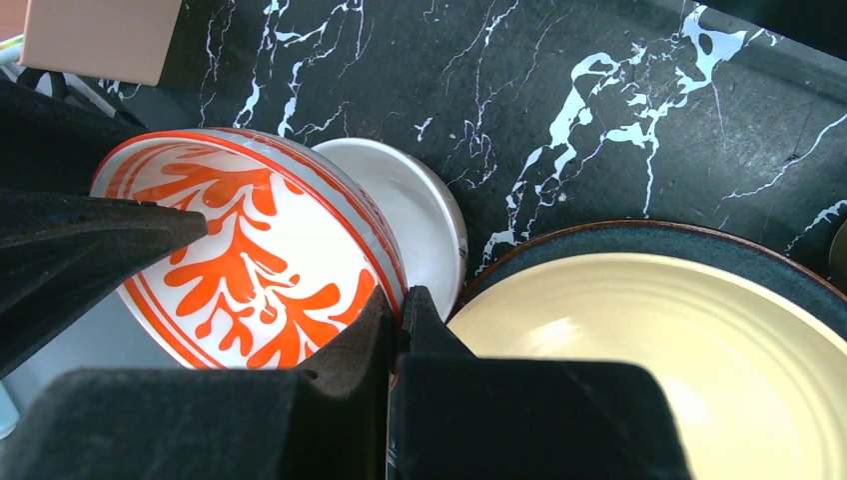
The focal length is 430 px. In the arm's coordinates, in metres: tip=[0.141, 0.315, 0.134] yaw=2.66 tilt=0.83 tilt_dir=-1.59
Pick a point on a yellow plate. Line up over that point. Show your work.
Yellow plate: at (742, 357)
Where the gripper would land: (459, 264)
Error right in the picture ~ 0.116 m
Error up in the picture ~ -0.033 m
Picture right, in the arm's axes = (cos(yaw), sin(yaw)) = (cos(2.66), sin(2.66)) = (-0.886, 0.463)
Picture up, in the arm's axes = (-sin(yaw), cos(yaw)) = (-0.463, -0.886)
Move = error right * picture right + error up * picture up = 0.116 * (-0.886, 0.463) + (-0.033) * (-0.463, -0.886) = (-0.087, 0.083) m
New position = tip + move = (0.141, 0.315) + (-0.087, 0.083) = (0.054, 0.398) m
Length of the move = sqrt((-0.087)**2 + 0.083**2) = 0.120 m
Lined up already (within 0.02 m)? 0.120 >= 0.02, so no
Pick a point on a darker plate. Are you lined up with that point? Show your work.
Darker plate: at (710, 247)
Where the gripper would land: (459, 264)
Error right in the picture ~ 0.102 m
Error up in the picture ~ 0.010 m
Picture right, in the arm's axes = (cos(yaw), sin(yaw)) = (cos(2.66), sin(2.66)) = (-0.886, 0.463)
Picture up, in the arm's axes = (-sin(yaw), cos(yaw)) = (-0.463, -0.886)
Move = error right * picture right + error up * picture up = 0.102 * (-0.886, 0.463) + 0.010 * (-0.463, -0.886) = (-0.095, 0.038) m
New position = tip + move = (0.141, 0.315) + (-0.095, 0.038) = (0.046, 0.353) m
Length of the move = sqrt((-0.095)**2 + 0.038**2) = 0.102 m
Lined up (within 0.02 m)? 0.102 >= 0.02, so no
